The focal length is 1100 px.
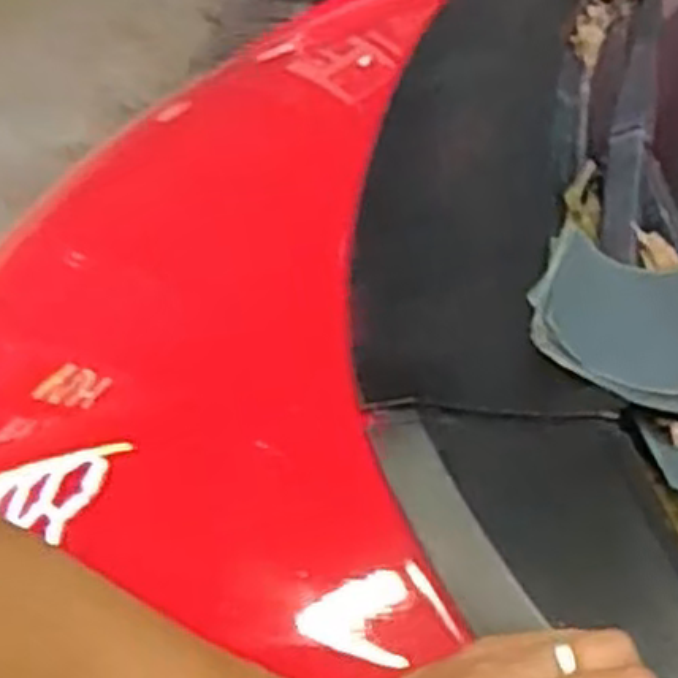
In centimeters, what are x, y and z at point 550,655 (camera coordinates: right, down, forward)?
(7.5, 11.1, 38.4)

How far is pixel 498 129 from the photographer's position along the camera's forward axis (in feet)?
2.77

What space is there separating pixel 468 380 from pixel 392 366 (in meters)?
0.05

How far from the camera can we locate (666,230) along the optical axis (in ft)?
2.41

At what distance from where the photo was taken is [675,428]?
1.848 feet

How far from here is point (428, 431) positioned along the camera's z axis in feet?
1.97

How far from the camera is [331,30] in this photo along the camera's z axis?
1532mm

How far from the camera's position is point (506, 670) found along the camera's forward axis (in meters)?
0.38

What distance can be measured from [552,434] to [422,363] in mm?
92

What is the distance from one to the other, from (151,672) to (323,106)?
1551mm

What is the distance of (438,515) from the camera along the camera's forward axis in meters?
0.56

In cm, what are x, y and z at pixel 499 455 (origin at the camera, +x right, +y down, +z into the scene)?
(8.5, 6.1, 57.3)

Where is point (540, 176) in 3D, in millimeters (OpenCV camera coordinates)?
(143, -115, 769)

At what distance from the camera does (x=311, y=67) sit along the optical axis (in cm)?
177.8

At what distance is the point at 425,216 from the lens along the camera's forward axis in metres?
0.77
